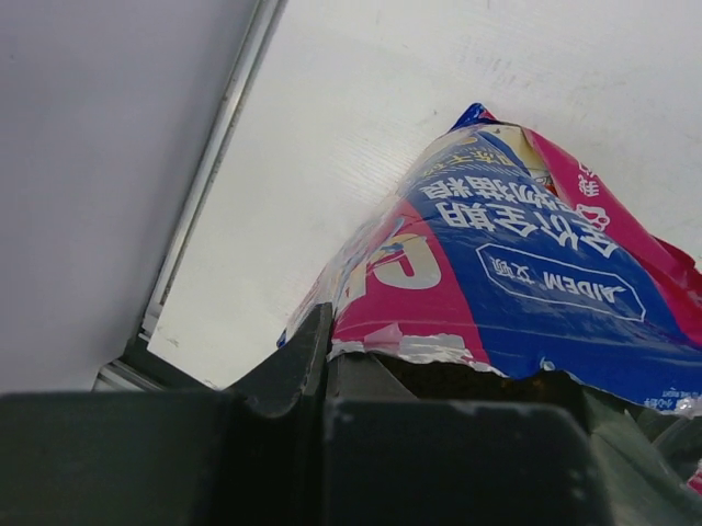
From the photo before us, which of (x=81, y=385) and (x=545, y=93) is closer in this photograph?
(x=545, y=93)

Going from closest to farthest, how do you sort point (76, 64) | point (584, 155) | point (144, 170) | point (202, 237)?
point (76, 64)
point (584, 155)
point (144, 170)
point (202, 237)

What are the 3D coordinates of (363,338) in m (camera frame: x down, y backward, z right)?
(0.017, -0.103, 0.004)

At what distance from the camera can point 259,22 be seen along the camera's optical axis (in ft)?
1.537

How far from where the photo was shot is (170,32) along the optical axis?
0.408 meters

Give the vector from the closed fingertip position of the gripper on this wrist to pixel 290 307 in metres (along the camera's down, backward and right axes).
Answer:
(0.027, -0.339, -0.061)

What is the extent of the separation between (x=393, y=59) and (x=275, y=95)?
0.428 feet

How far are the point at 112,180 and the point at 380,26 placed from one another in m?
0.311

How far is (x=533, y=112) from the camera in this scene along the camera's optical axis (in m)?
0.415

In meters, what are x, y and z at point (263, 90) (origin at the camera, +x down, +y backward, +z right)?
(-0.194, -0.469, -0.093)

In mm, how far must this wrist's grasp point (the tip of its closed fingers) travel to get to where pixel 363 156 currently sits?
334

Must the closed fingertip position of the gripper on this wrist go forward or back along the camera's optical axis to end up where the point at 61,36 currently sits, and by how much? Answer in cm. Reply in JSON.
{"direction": "forward", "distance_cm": 16.8}

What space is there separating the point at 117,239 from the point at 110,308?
95 mm

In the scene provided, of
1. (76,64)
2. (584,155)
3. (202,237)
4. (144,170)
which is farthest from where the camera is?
(202,237)

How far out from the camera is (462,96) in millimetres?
427

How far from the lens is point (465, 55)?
423 millimetres

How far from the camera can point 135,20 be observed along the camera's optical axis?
1.207 ft

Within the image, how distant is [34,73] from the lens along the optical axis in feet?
1.021

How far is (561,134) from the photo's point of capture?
0.412m

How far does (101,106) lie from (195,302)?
0.761 ft

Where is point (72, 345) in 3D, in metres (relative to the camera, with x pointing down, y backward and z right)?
(0.088, -0.481, -0.311)

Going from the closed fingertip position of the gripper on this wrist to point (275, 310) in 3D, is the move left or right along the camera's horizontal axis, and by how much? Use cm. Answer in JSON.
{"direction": "left", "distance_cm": 7.8}

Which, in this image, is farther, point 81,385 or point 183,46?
point 81,385

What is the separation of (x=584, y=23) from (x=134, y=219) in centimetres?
49.7

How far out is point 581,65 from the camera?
0.402 meters

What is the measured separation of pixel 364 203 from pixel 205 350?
0.259 metres

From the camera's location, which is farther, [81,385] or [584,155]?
[81,385]
